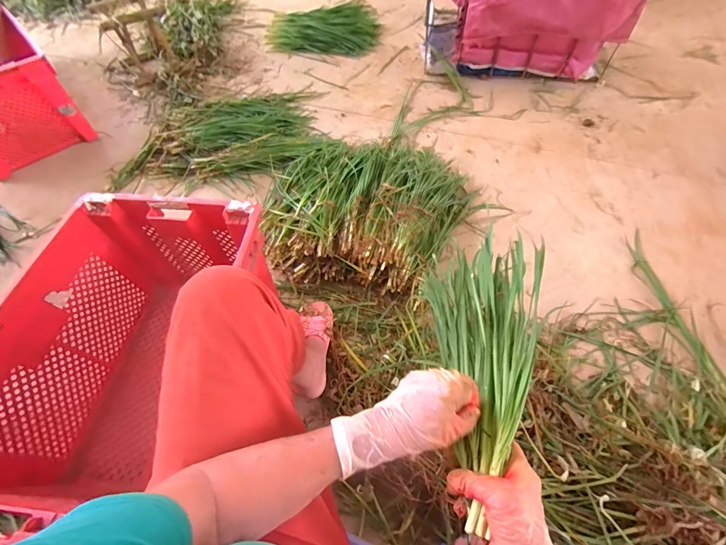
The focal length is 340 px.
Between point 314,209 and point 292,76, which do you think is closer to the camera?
point 314,209

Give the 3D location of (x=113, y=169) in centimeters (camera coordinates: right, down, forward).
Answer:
(-95.2, -39.4, 129.1)

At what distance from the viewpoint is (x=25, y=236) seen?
3.776 ft

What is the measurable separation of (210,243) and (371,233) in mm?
413

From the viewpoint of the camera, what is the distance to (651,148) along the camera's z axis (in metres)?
1.214

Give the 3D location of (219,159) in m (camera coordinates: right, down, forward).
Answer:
(-0.512, -0.402, 1.206)

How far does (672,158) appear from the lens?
1.168 meters

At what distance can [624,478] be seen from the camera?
0.620 metres

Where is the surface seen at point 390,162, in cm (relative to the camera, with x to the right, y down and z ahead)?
(9.1, -36.7, 112.6)

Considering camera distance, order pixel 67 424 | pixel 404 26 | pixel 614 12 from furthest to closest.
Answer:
pixel 404 26 → pixel 614 12 → pixel 67 424

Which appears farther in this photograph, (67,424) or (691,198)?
(691,198)

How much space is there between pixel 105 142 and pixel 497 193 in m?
1.595

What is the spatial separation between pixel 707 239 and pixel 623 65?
41.25 inches

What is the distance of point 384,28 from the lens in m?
1.780

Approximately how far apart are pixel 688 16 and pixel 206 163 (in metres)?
2.476

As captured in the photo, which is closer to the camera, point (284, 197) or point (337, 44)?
point (284, 197)

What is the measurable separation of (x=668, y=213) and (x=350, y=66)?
1.413 meters

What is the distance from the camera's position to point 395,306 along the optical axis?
3.041 feet

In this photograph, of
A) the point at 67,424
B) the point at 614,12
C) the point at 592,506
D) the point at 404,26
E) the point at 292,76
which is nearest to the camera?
the point at 592,506

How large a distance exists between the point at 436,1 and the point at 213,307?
2157 millimetres

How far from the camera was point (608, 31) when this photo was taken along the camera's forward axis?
1235 millimetres

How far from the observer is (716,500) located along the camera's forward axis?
1.940 feet

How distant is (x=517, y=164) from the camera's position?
1.205m
